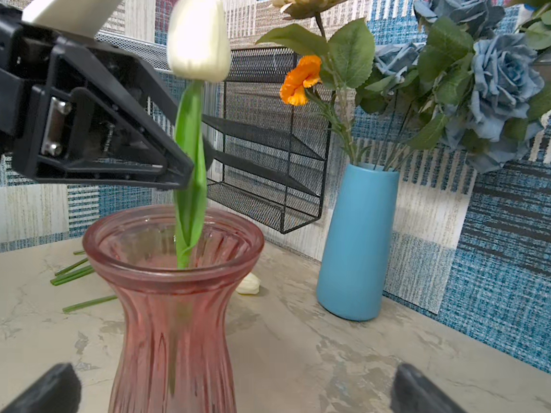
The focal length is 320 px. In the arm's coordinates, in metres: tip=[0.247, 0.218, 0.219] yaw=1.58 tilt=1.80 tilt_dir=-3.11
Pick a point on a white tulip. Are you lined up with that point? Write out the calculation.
White tulip: pixel (188, 22)
Where the gripper would land, going straight down: below the image
Gap right in the image ≈ -0.032 m
Gap up in the image ≈ 0.107 m
Image right, in the arm's axes = (cos(yaw), sin(yaw)) = (cos(1.58), sin(1.58)) = (-0.009, 1.000)
Image up, in the arm's axes = (-sin(yaw), cos(yaw)) = (-1.000, -0.009)
Move = gap right × image right + gap up × image up = -0.032 × (-0.009, 1.000) + 0.107 × (-1.000, -0.009) = (-0.107, -0.033) m
Target = tip + move = (0.247, 0.218) + (-0.107, -0.033) = (0.140, 0.185) m
Distance to move = √((-0.107)² + (-0.033)²) = 0.112 m
Lined up (within 0.02 m)? 0.112 ≥ 0.02, so no
